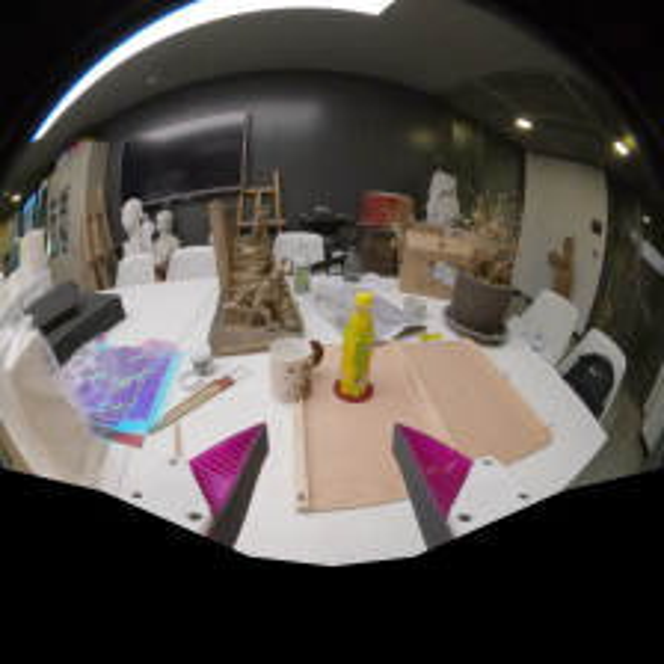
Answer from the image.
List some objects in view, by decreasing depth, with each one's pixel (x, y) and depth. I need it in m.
cardboard box: [377, 208]; 2.110 m
white plaster bust: [167, 244]; 2.030 m
white plaster bust: [140, 229]; 1.893 m
white chair: [289, 244]; 1.876 m
black television: [206, 155]; 1.831 m
white chair: [137, 268]; 1.478 m
white chair: [185, 265]; 1.468 m
cardboard box: [425, 244]; 1.024 m
brown sculpture: [256, 300]; 0.688 m
wooden board: [452, 392]; 0.570 m
white mug: [291, 360]; 0.561 m
yellow bottle: [360, 330]; 0.468 m

